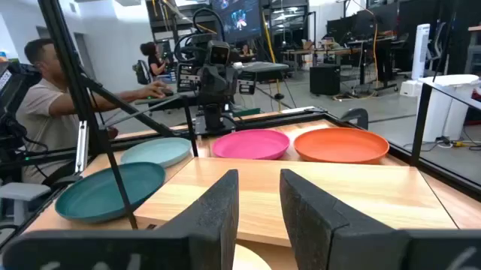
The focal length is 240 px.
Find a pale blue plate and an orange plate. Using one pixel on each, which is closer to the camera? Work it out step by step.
Pale blue plate: at (164, 151), depth: about 65.5 cm
Orange plate: at (338, 145), depth: about 58.7 cm
Depths: 58.7 < 65.5
Closer to the camera: orange plate
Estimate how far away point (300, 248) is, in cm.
8.2
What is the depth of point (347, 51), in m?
3.951
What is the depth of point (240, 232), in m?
0.293
